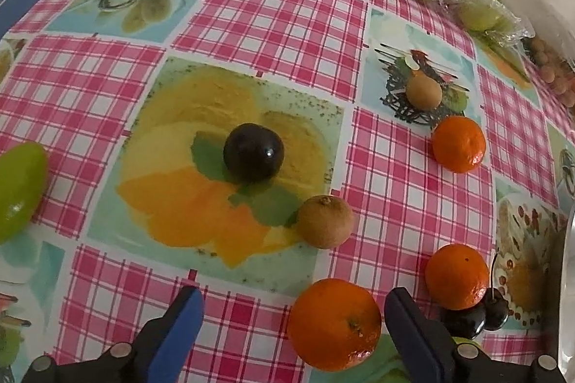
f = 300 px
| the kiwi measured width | 2.6 cm |
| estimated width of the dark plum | 2.8 cm |
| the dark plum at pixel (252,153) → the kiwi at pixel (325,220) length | 4.3 cm |
